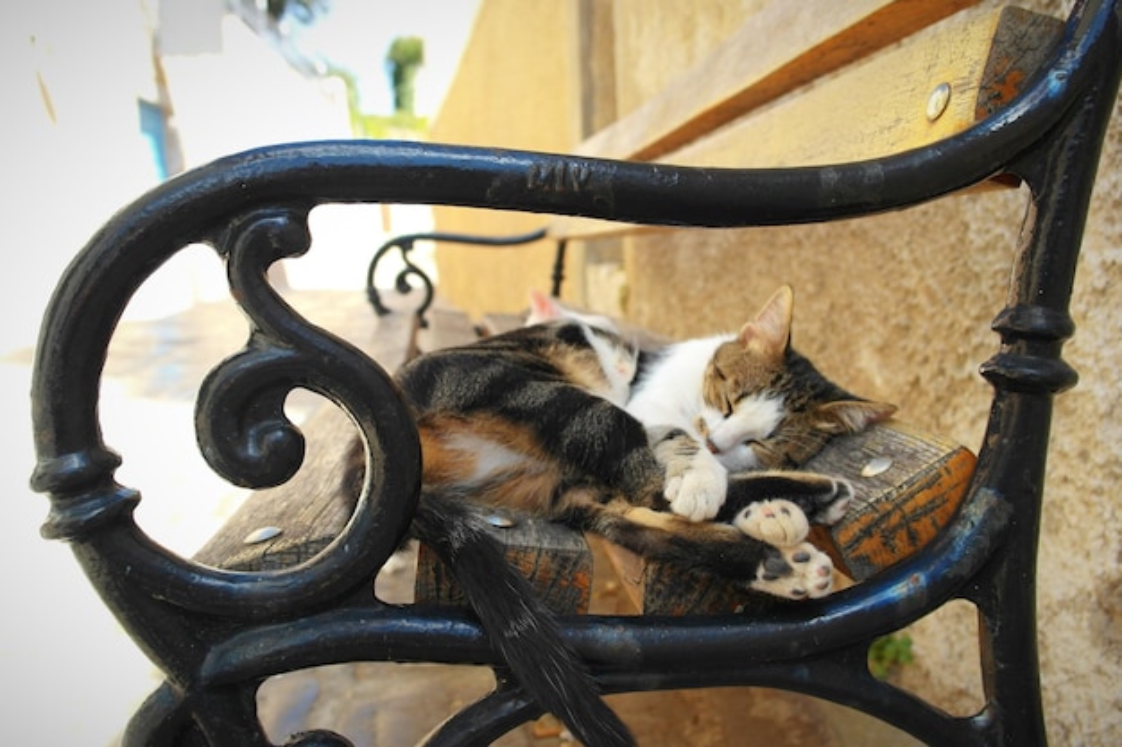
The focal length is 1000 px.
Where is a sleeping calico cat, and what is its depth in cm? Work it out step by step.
Position in the image: (624, 468)
Edge pixels: (420, 500), (889, 411)
Span in the image = sqrt((889 - 420)^2 + (500 - 411)^2) = 477 px
True span ≈ 27.0 cm
Distance from the camera = focal length * true span / span in the image = 1000 * 27.0 / 477 = 56.6 cm
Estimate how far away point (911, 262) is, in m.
0.790
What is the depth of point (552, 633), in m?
0.432
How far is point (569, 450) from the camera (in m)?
0.560
